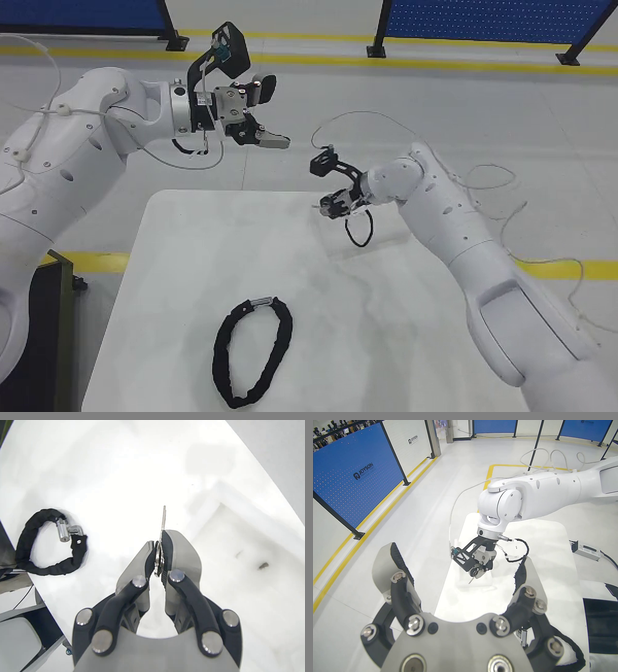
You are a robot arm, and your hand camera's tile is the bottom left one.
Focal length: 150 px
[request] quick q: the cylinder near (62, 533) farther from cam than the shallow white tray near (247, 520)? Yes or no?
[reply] yes
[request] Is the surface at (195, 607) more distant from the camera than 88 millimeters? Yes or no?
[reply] no
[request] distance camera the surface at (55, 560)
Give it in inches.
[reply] 15.0 inches, roughly.
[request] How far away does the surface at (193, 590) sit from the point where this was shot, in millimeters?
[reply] The camera is 76 millimeters from the surface at (193, 590).
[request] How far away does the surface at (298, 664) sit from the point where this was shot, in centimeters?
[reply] 20.3 centimeters from the camera.
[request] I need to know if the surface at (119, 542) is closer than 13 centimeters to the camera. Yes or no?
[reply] no
